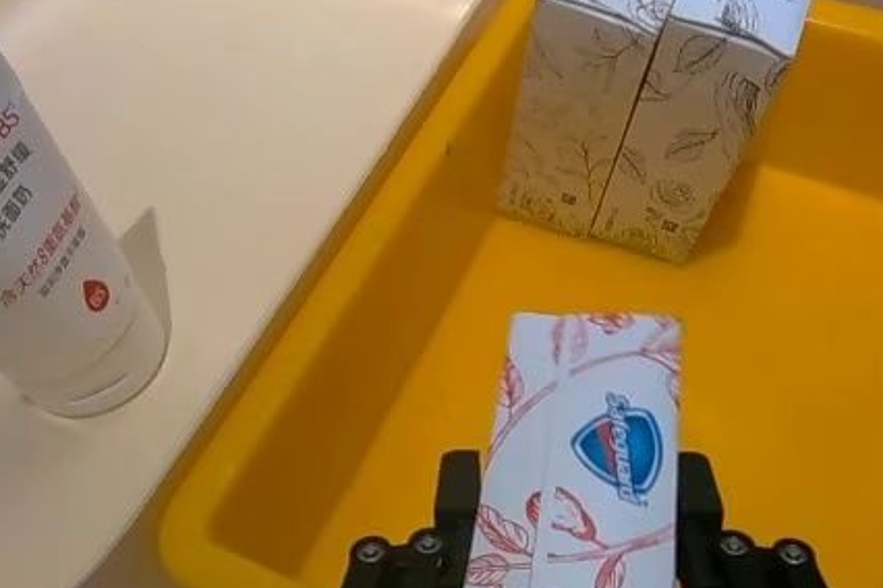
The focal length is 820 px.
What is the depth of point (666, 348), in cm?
15.8
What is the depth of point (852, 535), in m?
0.245
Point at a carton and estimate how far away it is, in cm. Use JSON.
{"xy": [732, 32], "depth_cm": 21.3}
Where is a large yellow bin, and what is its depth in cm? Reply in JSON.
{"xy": [865, 299], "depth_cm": 29.1}
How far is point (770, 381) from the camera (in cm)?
27.4
